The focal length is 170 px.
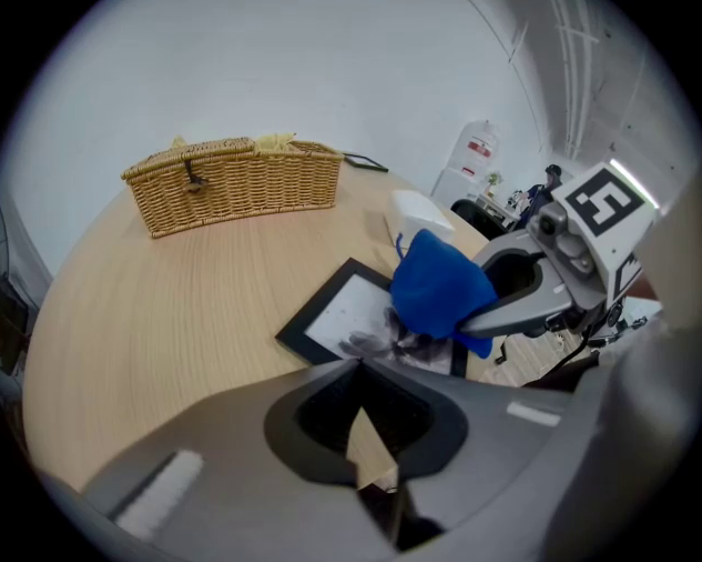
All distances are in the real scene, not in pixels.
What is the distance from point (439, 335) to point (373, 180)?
0.499 m

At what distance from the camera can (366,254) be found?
0.216 metres

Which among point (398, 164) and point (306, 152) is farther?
point (398, 164)

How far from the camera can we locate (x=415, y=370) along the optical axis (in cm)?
8.7

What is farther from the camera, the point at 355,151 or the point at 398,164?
the point at 398,164

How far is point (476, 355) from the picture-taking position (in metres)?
0.147

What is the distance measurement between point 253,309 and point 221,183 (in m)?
0.172

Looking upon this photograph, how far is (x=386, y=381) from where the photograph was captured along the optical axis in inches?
3.17

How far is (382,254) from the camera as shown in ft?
0.734

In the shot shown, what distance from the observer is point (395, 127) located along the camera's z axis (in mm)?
758

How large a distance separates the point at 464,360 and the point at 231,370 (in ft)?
0.656

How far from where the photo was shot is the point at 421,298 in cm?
12.1

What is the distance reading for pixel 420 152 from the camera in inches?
37.52

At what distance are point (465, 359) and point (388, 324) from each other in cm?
8.6

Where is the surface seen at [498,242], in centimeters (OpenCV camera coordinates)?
(15.6, -4.1, 14.0)

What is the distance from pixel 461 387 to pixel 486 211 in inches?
31.71

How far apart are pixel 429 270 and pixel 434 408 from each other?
10.0 cm

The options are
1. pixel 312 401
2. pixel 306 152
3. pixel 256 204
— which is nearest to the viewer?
pixel 312 401

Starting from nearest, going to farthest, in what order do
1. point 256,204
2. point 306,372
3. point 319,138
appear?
point 306,372
point 256,204
point 319,138

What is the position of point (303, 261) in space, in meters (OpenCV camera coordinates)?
(-0.054, -0.022, 0.184)

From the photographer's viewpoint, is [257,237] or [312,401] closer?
[312,401]

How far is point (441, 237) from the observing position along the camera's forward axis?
22.6 centimetres

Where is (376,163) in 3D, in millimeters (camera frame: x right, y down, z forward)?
(111, -518, 645)
